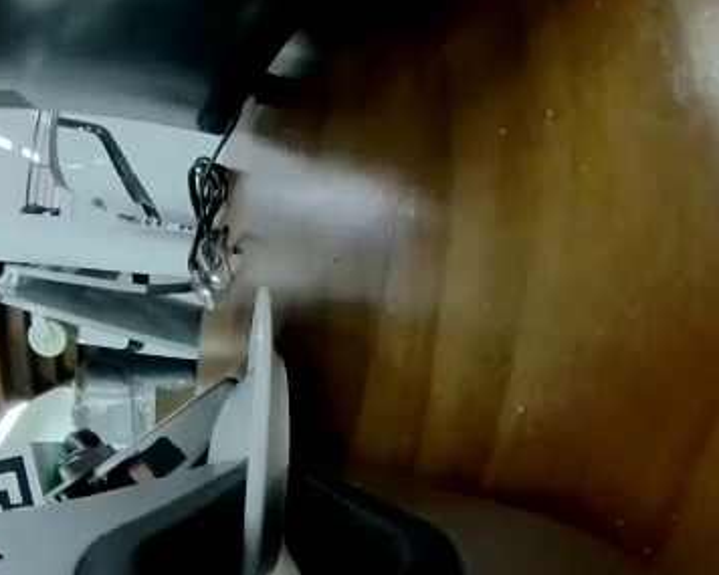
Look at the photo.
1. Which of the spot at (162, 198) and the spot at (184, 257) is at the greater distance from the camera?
The spot at (162, 198) is further away.
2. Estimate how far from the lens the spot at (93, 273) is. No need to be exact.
About 0.89 meters from the camera.
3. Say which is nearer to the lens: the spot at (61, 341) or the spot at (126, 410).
the spot at (61, 341)
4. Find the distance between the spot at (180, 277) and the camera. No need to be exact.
Looks like 1.10 meters.
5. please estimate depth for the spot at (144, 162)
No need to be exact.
The camera is 1.10 meters from the spot at (144, 162).
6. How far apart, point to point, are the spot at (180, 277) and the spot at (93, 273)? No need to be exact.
About 0.36 meters apart.
